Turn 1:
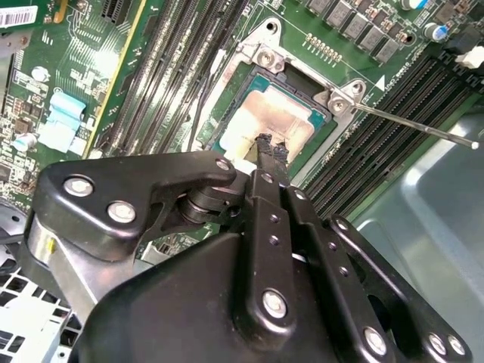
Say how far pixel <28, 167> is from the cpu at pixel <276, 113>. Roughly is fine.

about 6 inches

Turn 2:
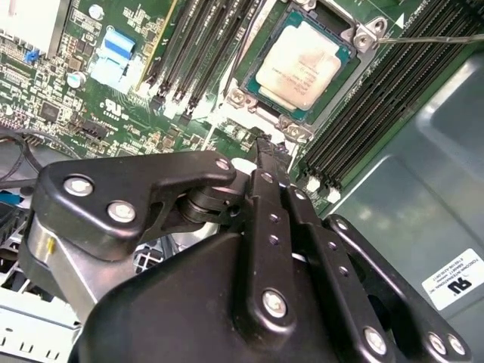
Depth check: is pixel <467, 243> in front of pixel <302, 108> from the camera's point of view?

yes

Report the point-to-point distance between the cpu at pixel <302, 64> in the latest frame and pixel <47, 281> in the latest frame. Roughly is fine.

about 7 inches

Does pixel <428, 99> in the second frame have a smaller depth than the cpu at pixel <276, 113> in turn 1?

no

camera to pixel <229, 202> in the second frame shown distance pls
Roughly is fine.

about 4 inches

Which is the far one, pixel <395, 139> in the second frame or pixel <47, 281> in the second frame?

pixel <395, 139> in the second frame

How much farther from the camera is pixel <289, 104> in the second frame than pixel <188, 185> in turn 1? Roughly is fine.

4 inches

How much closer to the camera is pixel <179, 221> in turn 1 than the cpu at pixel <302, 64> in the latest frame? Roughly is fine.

3 inches

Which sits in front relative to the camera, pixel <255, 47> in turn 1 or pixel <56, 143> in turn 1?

pixel <255, 47> in turn 1

